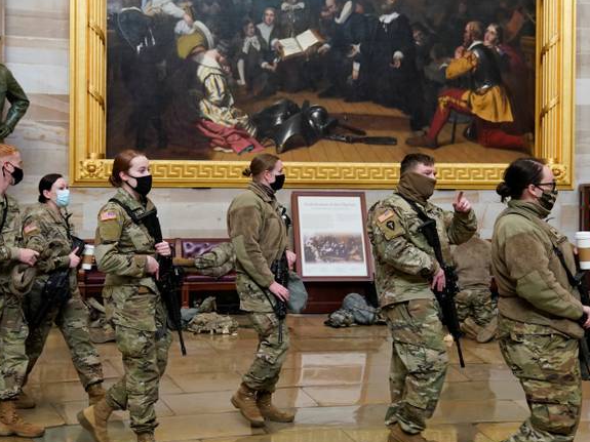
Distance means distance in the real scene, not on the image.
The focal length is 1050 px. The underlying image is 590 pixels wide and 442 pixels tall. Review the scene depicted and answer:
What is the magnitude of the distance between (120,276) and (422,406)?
1.81m

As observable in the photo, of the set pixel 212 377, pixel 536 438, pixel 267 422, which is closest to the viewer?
pixel 536 438

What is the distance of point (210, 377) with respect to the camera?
8234 millimetres

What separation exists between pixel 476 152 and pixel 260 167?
5.88 metres

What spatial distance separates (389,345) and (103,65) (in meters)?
4.47

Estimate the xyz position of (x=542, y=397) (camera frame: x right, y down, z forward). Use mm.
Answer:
(1146, 818, 4843)

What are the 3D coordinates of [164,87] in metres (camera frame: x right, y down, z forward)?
(-1.44, -1.47, 11.66)

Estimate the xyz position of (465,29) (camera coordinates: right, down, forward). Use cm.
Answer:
(198, -223, 1215)

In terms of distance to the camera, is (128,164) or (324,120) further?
(324,120)

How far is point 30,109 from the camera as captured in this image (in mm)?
11379

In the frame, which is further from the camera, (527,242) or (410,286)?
(410,286)

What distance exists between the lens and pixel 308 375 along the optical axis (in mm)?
8316

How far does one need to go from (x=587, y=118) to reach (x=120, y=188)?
7786 millimetres

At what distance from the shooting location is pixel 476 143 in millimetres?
12212

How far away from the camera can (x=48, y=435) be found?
257 inches

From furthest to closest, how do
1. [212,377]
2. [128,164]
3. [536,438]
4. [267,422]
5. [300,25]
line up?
[300,25] > [212,377] > [267,422] > [128,164] > [536,438]

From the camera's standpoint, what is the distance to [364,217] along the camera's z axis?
466 inches

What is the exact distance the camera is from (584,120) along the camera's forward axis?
1228 centimetres

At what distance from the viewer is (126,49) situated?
38.0 feet

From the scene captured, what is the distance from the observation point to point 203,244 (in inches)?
455

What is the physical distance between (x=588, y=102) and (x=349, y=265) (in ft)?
11.5

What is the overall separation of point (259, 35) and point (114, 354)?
4.34m

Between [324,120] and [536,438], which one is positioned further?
[324,120]
